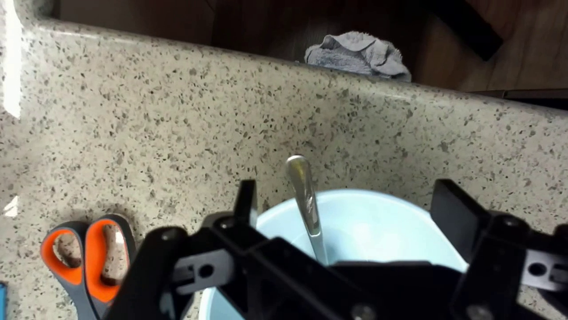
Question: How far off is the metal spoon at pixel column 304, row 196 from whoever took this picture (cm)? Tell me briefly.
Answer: Estimated at 18.4 cm.

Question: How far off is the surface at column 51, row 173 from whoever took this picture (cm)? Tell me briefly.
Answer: Estimated at 26.5 cm.

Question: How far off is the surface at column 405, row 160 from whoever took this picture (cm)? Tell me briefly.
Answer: Estimated at 27.4 cm.

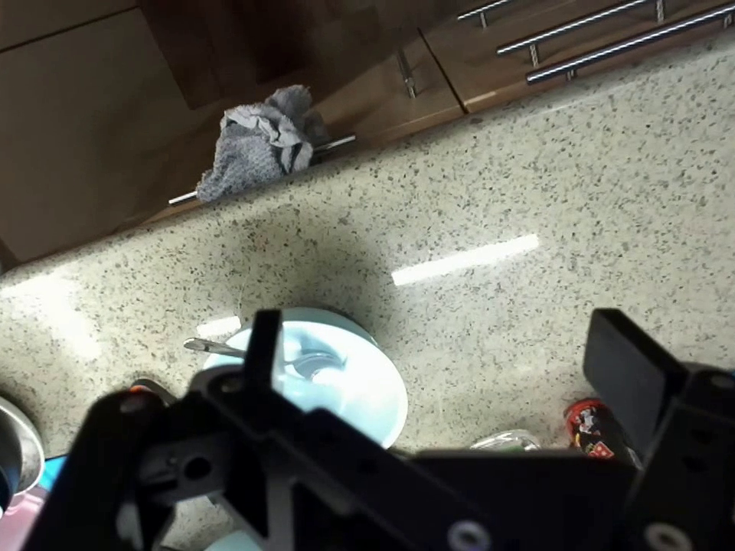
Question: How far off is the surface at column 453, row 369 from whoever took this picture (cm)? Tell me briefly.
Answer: Estimated at 57.4 cm.

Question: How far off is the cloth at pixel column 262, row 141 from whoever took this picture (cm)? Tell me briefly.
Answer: Estimated at 53.8 cm.

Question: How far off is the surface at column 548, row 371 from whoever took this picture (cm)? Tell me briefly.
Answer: Estimated at 57.7 cm.

